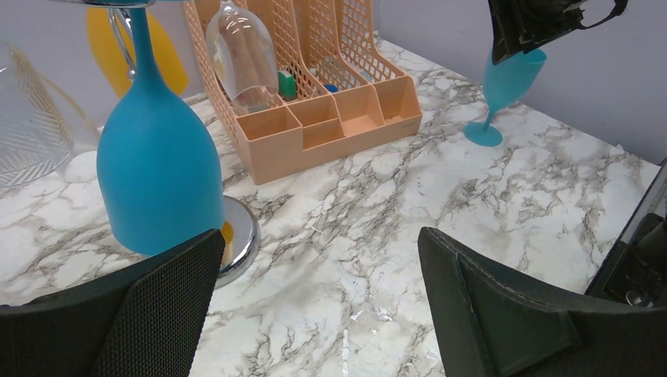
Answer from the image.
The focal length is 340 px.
(1) Please report the distance between the lens and the point at x=113, y=200. Tell me briefly.
Solution: The distance between the lens and the point at x=113, y=200 is 21.3 centimetres.
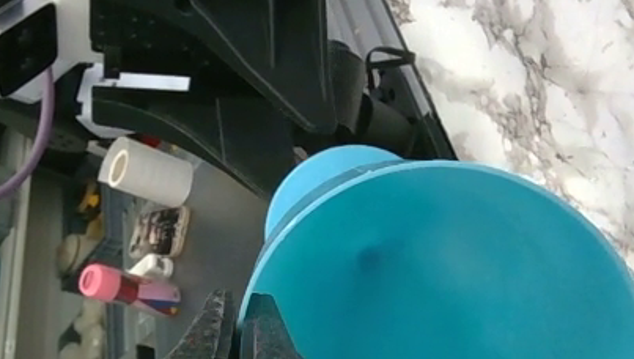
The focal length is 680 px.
(2) Please report the distance between the lens and the point at x=107, y=254. Tell me briefly.
Solution: The distance between the lens and the point at x=107, y=254 is 261.0 centimetres.
